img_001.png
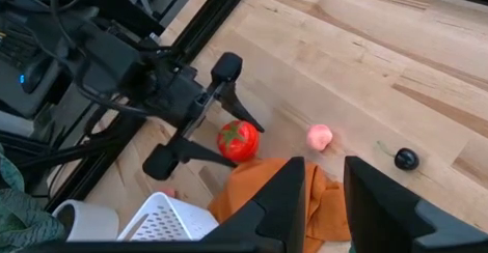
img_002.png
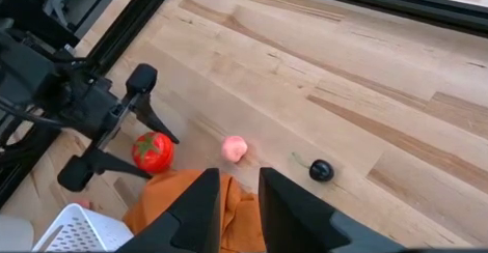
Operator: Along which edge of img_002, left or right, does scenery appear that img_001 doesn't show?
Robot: Right.
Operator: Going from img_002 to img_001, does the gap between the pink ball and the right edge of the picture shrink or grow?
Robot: Shrink.
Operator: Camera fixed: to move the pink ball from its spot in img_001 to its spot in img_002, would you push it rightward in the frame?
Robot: No.
